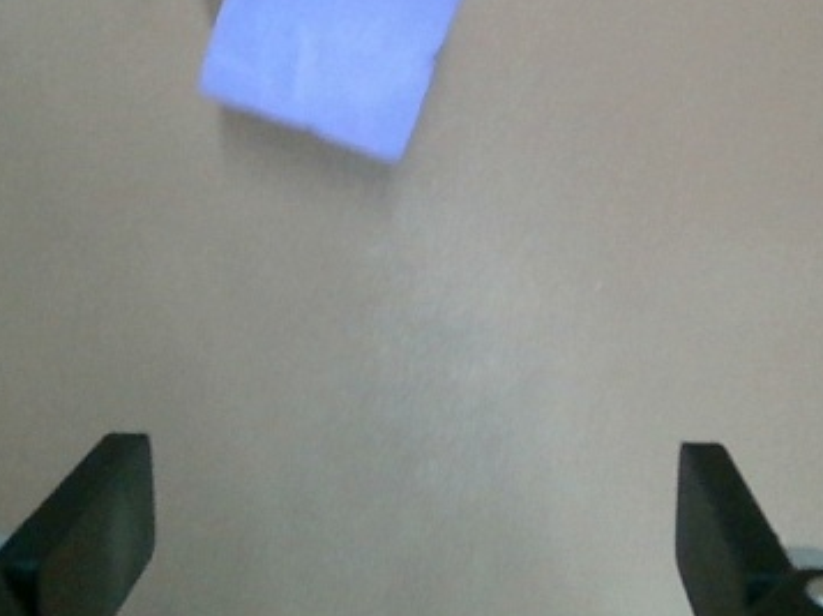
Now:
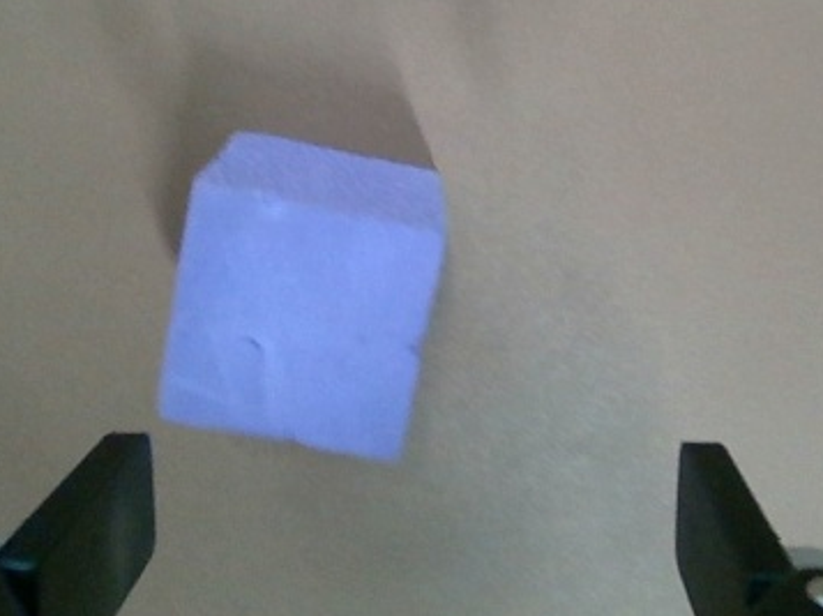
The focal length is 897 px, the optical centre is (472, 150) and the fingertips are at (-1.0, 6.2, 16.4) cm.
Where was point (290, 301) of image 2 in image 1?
[331, 0]
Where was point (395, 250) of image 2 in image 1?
out of view
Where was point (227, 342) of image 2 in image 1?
[271, 27]
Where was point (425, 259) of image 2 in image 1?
out of view
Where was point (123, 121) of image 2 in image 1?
out of view
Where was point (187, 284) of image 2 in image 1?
out of view
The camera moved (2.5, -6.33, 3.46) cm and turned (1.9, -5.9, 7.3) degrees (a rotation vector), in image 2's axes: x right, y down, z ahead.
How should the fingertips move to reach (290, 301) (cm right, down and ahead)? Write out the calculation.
Same point in image 1: (331, 0)
Lens distortion: small
Corrected for the turn = (331, 0) rotated by (-1.9, 5.9, -7.3) degrees = (409, 45)
Parallax in y = 45 - 301 = -256 px
Pixels from centre = 45 - 150 = -105 px
Depth = (focal length * move down - pixels from centre * move ahead) / parallax = (897 * (-6.33) - (-105) * 3.46) / (-256) = (-5678.01 - (-363.3)) / (-256) = -5314.71 / (-256) = 20.8 cm
Right of the camera = (x - centre x) * depth / focal length = (290 - 472) * 20.8 / 897 = -4.2 cm
Down from the camera = (y - centre y) * depth / focal length = (301 - 150) * 20.8 / 897 = 3.5 cm
Offset = (right, down, depth) - fingertips = (-4.2, 3.5, 20.8) - (-1.0, 6.2, 16.4) = (-3.2, -2.7, 4.4) cm
Would closing now pinch that exact spot? no
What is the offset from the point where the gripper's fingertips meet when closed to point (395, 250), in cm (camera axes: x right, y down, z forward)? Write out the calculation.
Same point in image 1: out of view, so can't triangulate
Estimated depth ≈ 20.5 cm
Right of the camera = (x - centre x) * depth / focal length = (395 - 472) * 20.5 / 897 = -1.8 cm
Down from the camera = (y - centre y) * depth / focal length = (250 - 150) * 20.5 / 897 = 2.3 cm
Offset = (right, down, depth) - fingertips = (-1.8, 2.3, 20.5) - (-1.0, 6.2, 16.4) = (-0.8, -3.9, 4.1) cm
Would closing now pinch that exact spot? no
